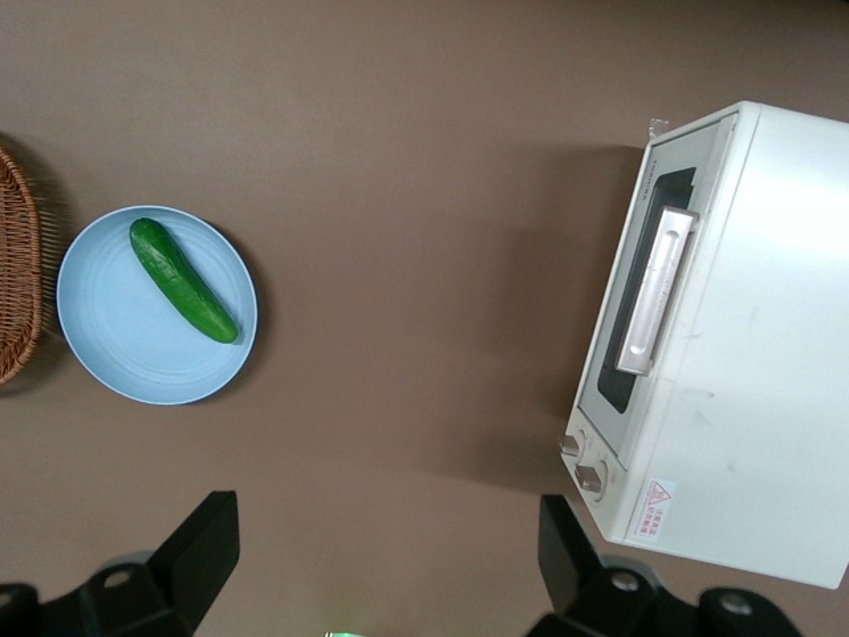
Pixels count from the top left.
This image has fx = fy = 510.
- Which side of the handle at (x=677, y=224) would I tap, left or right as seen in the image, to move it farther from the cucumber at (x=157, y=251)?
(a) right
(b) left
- (b)
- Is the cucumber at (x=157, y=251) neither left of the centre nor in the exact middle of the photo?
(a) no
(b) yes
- (a)
